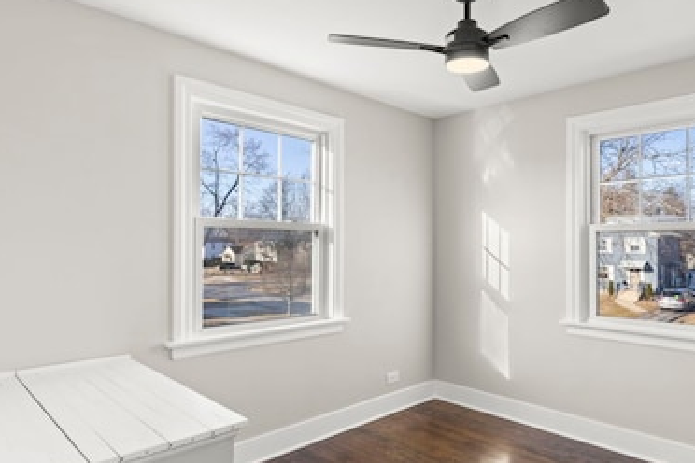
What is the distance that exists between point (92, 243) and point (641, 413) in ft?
11.1

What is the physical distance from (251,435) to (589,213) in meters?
2.75

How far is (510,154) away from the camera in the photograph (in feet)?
12.9

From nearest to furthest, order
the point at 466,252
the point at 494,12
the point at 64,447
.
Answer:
the point at 64,447 → the point at 494,12 → the point at 466,252

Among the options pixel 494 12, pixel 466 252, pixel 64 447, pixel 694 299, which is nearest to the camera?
pixel 64 447

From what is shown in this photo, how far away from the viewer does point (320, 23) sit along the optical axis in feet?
9.08

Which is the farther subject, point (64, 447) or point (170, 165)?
point (170, 165)

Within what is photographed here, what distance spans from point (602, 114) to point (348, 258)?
2072 mm

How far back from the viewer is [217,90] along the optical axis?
10.4ft

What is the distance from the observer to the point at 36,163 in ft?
8.44

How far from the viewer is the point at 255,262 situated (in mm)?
3447

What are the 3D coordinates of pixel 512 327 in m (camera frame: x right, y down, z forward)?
(1.32, 0.76, 3.85)

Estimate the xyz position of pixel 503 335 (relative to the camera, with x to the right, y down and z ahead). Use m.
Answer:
(1.27, 0.83, 3.92)

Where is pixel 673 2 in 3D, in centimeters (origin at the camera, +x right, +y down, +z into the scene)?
(159, -111, 233)

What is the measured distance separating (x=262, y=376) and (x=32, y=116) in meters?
1.88

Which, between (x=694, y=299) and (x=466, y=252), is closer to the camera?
(x=694, y=299)

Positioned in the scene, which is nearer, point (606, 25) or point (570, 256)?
point (606, 25)

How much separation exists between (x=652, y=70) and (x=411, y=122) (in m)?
1.88

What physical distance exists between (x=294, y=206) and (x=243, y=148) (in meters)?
0.52

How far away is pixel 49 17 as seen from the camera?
2.64 meters

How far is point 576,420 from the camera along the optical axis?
340 centimetres

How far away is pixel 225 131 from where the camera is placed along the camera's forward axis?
10.9 ft

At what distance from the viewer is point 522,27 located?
6.72ft
